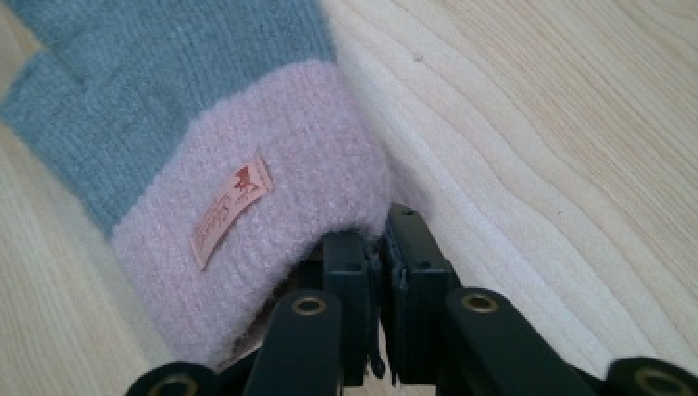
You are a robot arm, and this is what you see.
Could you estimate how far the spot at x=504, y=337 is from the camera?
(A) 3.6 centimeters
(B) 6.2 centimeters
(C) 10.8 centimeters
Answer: B
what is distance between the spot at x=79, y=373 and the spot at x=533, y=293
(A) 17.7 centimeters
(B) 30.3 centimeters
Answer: A
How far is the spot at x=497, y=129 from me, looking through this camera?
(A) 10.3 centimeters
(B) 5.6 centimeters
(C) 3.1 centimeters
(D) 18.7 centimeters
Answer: D
